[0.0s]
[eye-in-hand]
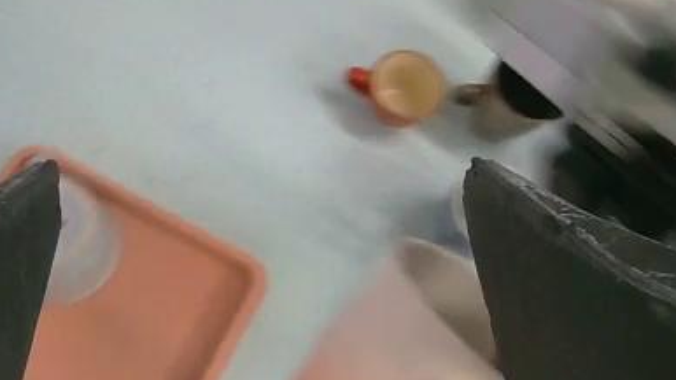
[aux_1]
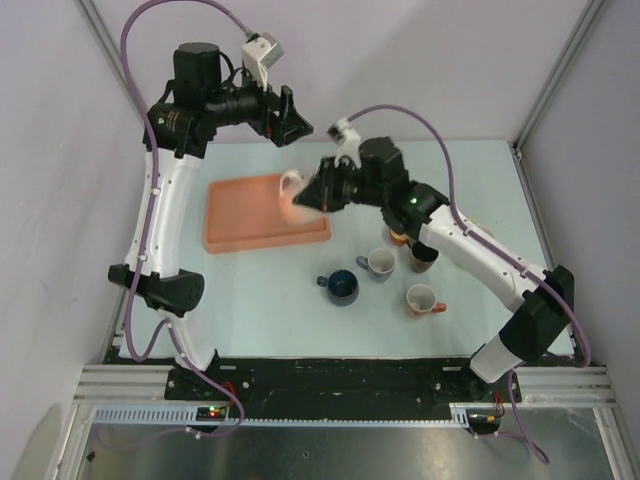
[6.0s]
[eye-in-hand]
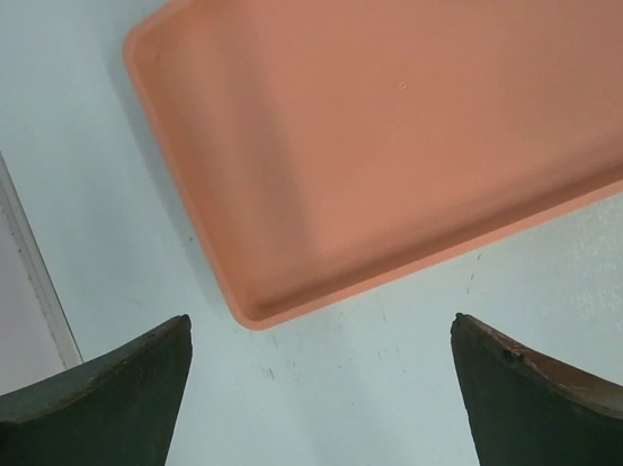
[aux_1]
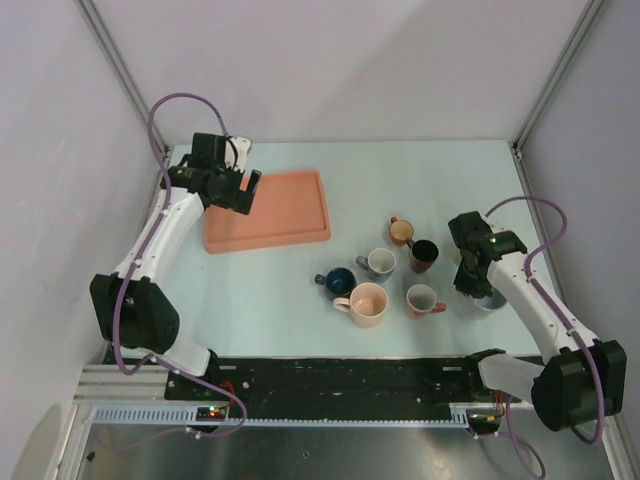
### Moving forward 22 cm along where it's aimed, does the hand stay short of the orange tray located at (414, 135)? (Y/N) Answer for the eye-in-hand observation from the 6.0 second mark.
N

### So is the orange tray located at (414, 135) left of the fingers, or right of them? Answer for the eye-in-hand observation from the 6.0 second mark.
It's right for the orange tray located at (414, 135).

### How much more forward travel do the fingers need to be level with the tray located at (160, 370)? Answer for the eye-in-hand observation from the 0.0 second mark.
The tray located at (160, 370): 8.0 cm.

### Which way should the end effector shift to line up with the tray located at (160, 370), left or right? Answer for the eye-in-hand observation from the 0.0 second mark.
Left, as far as I can tell.

